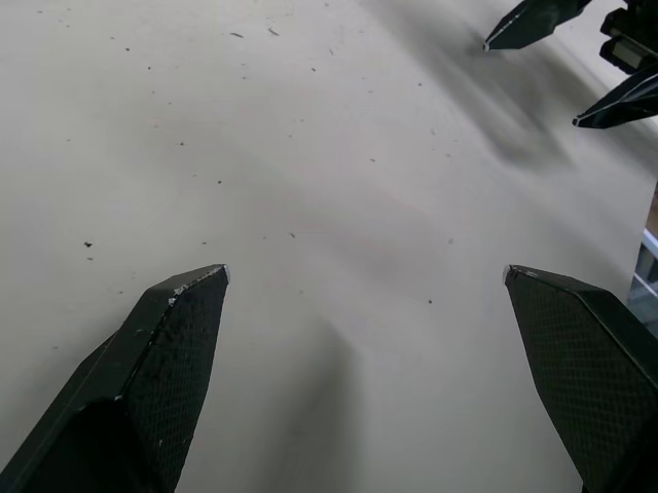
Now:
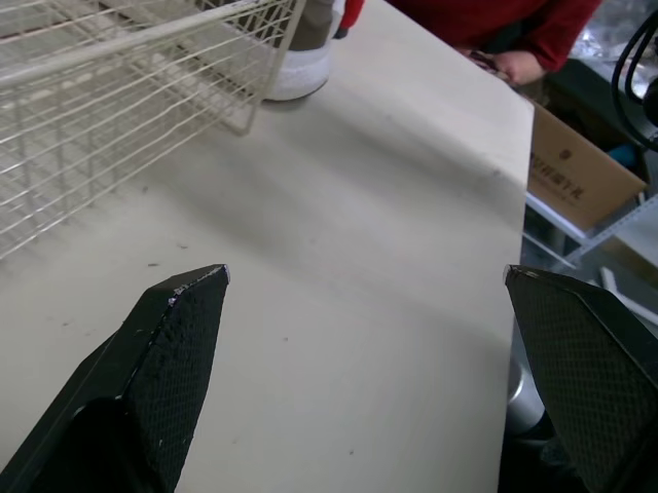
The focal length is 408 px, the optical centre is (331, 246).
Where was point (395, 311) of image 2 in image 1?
[500, 173]
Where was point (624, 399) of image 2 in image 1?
on the gripper
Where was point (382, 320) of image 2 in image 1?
[484, 175]
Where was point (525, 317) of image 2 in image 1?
on the gripper
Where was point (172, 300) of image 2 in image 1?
on the gripper
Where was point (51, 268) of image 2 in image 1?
out of view
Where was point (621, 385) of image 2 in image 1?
on the gripper
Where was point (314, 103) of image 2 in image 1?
out of view
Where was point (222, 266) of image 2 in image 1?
on the gripper
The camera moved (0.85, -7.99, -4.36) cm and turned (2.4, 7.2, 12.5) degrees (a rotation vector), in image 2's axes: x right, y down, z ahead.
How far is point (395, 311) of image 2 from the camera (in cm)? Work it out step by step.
Same point in image 1: (500, 173)
Lens distortion: small
With the camera's turn undone = (500, 173) rotated by (-2.4, -7.2, -12.5) degrees = (425, 165)
Disparity in y = 165 - 311 = -146 px
Pixels from centre = 165 - 246 = -81 px
Depth = (focal length × move down - pixels from centre × move ahead) / disparity = (408 × (-7.99) - (-81) × (-4.36)) / (-146) = (-3259.92 - 353.16) / (-146) = -3613.08 / (-146) = 24.7 cm
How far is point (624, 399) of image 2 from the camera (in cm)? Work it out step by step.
Same point in image 1: it moves with the camera, so can't triangulate
Depth ≈ 6.2 cm
